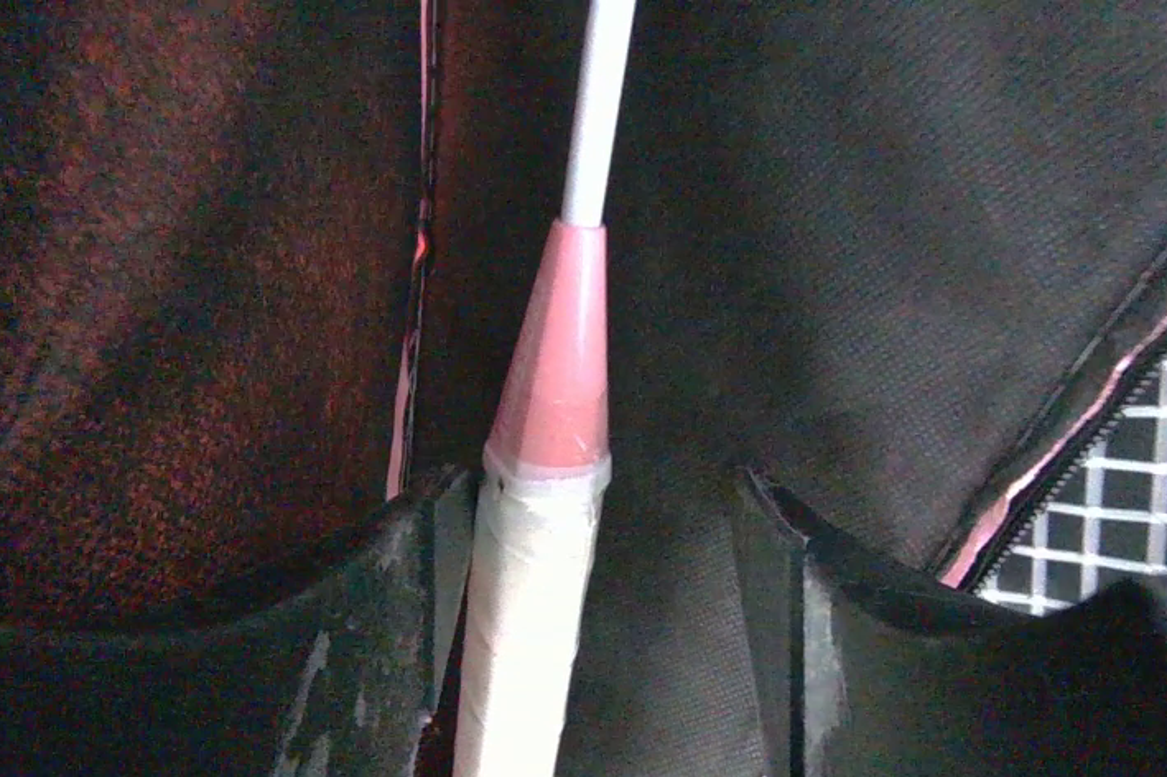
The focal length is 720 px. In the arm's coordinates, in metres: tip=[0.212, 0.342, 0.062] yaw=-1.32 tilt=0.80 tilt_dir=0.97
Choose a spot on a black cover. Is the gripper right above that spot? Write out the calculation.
Black cover: pixel (843, 247)
Spot straight below the gripper: (604, 481)
Error right in the image ≈ 0.034 m
Error up in the image ≈ 0.047 m
Image right, in the arm's axes = (cos(yaw), sin(yaw)) = (cos(-1.32), sin(-1.32)) = (0.248, -0.969)
Image up, in the arm's axes = (-sin(yaw), cos(yaw)) = (0.969, 0.248)
Move = error right × image right + error up × image up = 0.034 × (0.248, -0.969) + 0.047 × (0.969, 0.248) = (0.054, -0.021) m
Goal = tip + move = (0.212, 0.342) + (0.054, -0.021) = (0.266, 0.321) m
Length of the move = √(0.054² + (-0.021)²) = 0.058 m
Lined up (within 0.02 m)? 0.058 ≥ 0.02, so no
